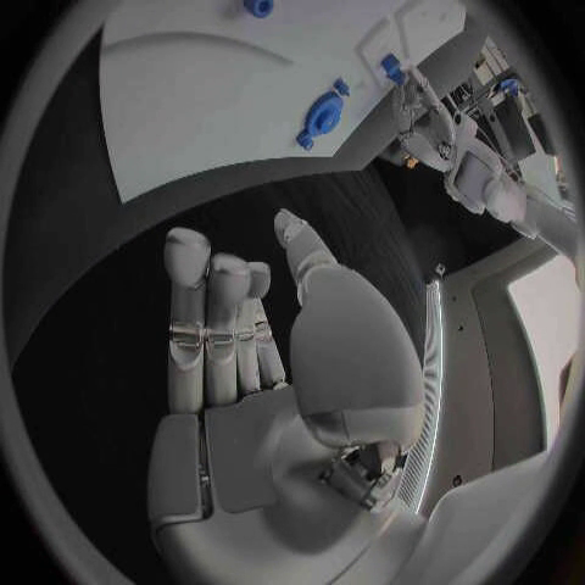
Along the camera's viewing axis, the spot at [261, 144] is 0.180 m out.
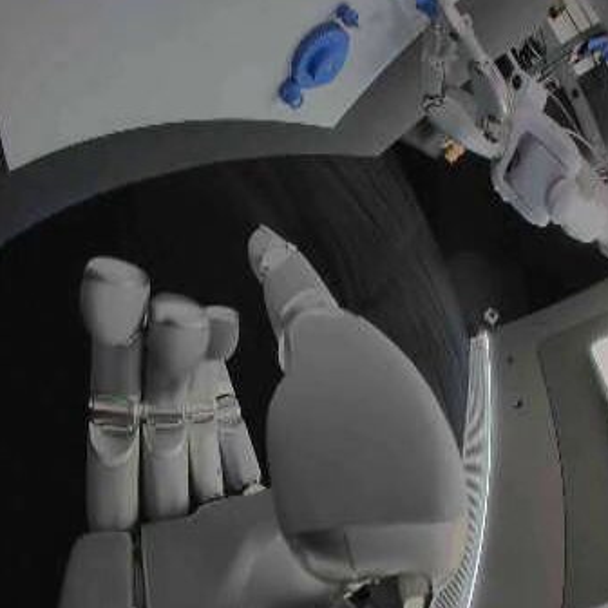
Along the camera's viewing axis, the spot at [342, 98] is 0.313 m out.
